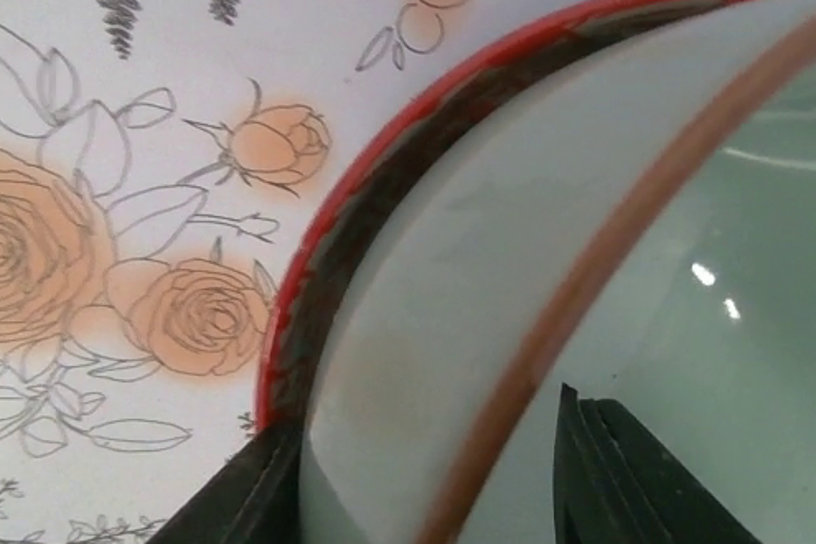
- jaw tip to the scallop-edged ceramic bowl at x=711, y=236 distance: 0.081 m
